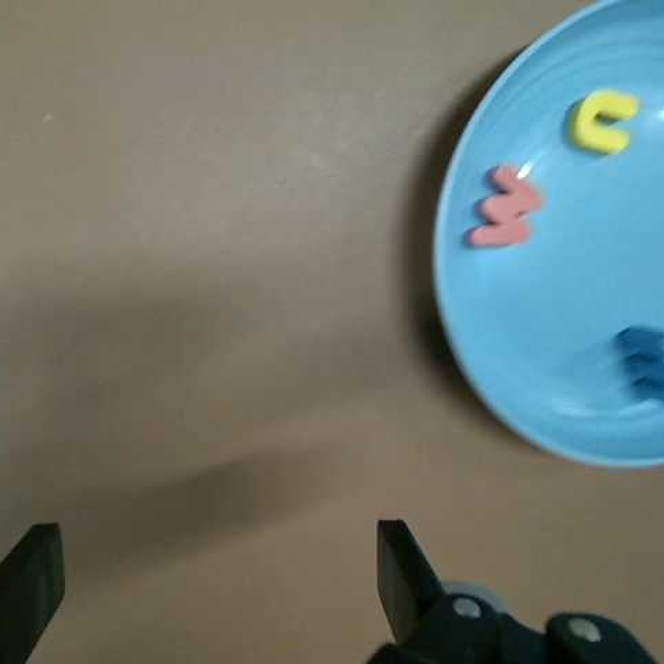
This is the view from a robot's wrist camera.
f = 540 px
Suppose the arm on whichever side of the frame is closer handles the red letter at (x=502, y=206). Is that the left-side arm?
No
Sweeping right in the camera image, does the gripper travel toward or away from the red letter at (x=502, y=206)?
Toward
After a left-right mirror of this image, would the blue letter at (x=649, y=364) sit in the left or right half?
Left
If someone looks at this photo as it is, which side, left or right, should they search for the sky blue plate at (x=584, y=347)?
Right
